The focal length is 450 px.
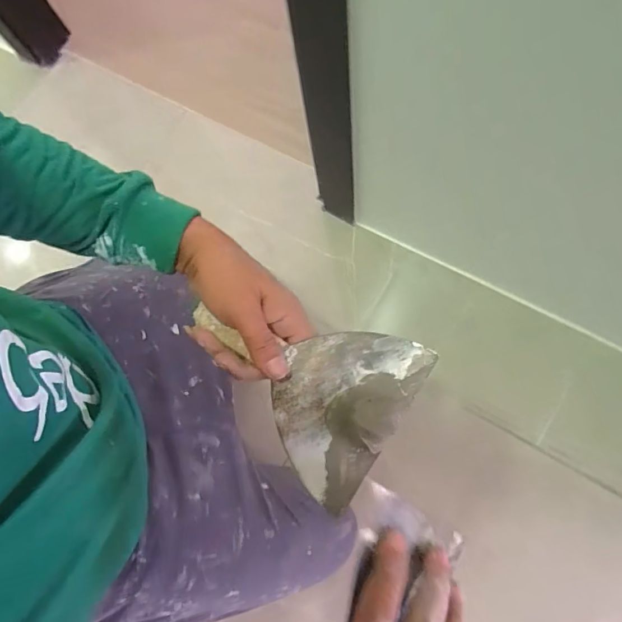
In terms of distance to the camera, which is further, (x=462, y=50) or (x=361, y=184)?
(x=361, y=184)

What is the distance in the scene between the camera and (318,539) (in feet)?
1.988

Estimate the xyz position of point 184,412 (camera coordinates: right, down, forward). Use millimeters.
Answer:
(-164, 132, 580)

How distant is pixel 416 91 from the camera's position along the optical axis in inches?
27.68

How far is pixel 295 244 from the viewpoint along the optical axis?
90.6 centimetres

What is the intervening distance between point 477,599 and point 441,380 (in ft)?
1.133

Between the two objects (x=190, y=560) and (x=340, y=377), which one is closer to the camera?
(x=340, y=377)

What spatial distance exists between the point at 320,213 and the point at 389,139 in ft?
0.631

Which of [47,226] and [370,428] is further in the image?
[47,226]

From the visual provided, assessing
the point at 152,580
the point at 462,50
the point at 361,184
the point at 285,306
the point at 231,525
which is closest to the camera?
the point at 285,306

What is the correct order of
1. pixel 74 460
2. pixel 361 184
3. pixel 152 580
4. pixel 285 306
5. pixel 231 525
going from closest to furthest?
1. pixel 74 460
2. pixel 285 306
3. pixel 152 580
4. pixel 231 525
5. pixel 361 184

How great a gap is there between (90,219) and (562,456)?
0.768m

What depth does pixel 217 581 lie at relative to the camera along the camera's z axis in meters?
0.527

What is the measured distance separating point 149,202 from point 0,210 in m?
0.113

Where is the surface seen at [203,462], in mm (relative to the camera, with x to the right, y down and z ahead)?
(-137, 192, 568)

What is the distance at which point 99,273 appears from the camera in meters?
0.607

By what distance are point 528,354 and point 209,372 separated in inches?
21.28

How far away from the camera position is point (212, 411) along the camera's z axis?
1.992 ft

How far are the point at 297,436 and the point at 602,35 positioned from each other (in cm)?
65.1

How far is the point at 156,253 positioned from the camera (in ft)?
1.252

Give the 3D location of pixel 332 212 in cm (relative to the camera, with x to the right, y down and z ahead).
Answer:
(4.4, -20.1, 91.6)

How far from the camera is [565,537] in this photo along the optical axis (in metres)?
0.704

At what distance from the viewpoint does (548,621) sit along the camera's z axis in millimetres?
673
